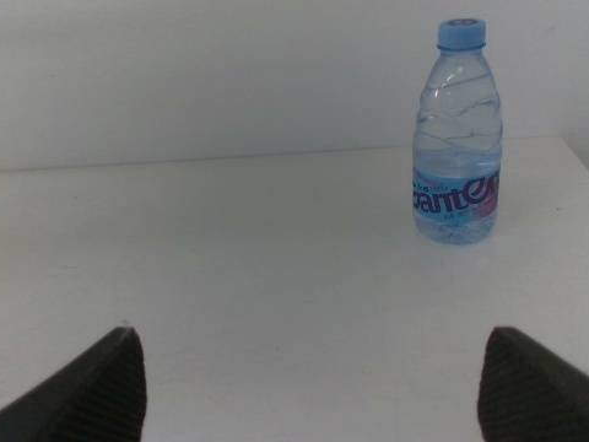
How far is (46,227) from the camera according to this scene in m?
0.53

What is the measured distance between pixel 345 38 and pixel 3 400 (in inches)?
17.37

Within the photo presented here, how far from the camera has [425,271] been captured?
423 mm

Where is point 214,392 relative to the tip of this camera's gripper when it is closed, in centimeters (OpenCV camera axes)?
(-5.3, 7.3, 21.9)

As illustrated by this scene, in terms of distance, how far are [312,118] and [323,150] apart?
0.136 feet

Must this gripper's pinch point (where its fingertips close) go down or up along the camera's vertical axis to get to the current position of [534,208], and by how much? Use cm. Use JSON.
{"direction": "up", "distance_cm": 4.3}

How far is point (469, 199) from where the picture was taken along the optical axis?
420 millimetres

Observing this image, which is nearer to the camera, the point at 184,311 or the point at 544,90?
the point at 184,311

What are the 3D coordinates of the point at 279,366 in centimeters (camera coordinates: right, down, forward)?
(-1.0, 9.2, 35.2)

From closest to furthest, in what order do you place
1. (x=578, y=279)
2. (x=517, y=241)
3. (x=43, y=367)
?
(x=43, y=367)
(x=578, y=279)
(x=517, y=241)

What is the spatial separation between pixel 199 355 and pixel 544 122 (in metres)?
0.45

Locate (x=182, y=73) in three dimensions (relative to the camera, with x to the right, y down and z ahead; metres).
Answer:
(-0.122, -0.161, 0.603)

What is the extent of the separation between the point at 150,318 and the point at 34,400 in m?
0.33

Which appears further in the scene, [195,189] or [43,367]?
[195,189]

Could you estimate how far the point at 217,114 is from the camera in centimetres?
62.6

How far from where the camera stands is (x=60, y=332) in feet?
1.31

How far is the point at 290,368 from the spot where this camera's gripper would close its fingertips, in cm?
23.8

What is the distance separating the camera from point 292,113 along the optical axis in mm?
619

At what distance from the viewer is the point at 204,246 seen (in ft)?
1.57

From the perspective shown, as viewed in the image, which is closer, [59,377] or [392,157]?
[59,377]

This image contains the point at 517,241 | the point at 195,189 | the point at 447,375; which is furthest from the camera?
the point at 195,189

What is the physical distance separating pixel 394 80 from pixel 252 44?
0.507 feet

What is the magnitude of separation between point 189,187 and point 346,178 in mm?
164

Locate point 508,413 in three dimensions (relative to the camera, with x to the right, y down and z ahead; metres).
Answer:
(0.040, 0.036, 0.106)

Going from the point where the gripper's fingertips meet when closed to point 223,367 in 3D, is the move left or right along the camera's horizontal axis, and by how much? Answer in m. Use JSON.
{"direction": "left", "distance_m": 0.049}

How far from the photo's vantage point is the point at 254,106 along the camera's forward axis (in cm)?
61.8

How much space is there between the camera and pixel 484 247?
0.44m
